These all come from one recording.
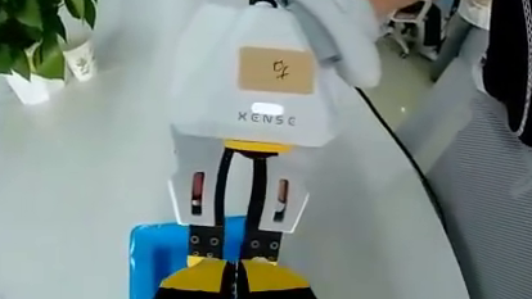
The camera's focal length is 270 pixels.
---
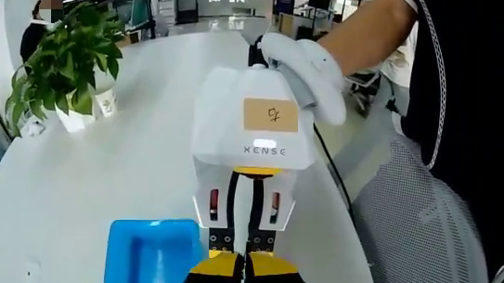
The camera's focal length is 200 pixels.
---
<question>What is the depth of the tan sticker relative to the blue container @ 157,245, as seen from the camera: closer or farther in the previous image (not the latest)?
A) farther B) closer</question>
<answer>B) closer</answer>
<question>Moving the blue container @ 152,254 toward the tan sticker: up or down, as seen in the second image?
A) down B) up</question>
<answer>B) up</answer>
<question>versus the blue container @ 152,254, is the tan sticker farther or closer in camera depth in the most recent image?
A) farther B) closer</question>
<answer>B) closer</answer>
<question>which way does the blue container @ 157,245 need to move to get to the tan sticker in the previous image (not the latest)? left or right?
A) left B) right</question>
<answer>B) right</answer>
